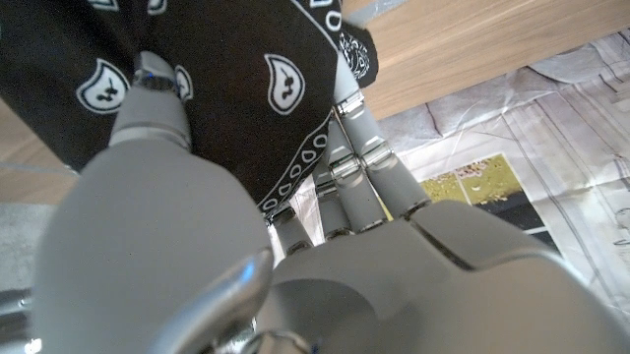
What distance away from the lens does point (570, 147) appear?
0.342 m

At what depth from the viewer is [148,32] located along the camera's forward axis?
73 millimetres

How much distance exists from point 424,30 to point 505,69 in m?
0.241

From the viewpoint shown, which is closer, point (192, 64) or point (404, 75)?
point (192, 64)

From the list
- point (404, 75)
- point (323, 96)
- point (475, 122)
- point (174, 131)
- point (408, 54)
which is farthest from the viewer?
point (475, 122)

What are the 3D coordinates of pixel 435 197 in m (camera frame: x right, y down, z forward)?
(0.238, 0.025, 0.417)

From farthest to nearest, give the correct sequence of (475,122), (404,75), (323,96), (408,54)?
1. (475,122)
2. (404,75)
3. (408,54)
4. (323,96)

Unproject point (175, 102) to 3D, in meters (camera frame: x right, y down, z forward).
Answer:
(-0.045, -0.025, 0.074)

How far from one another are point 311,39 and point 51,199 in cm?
75.5

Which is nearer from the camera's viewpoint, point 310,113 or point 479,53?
point 310,113

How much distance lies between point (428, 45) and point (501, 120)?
0.212 meters

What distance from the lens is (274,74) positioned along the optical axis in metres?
0.082

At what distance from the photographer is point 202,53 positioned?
0.075 metres

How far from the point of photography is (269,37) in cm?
7.8

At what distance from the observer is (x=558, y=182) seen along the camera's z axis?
1.103ft

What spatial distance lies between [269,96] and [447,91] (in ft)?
1.534

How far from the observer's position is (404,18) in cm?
25.8

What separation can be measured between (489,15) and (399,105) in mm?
178

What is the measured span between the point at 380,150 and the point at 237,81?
0.215ft

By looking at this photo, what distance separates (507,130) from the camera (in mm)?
386

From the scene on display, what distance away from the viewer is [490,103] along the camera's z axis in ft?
1.338

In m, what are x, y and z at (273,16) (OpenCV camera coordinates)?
(-0.013, -0.054, 0.077)
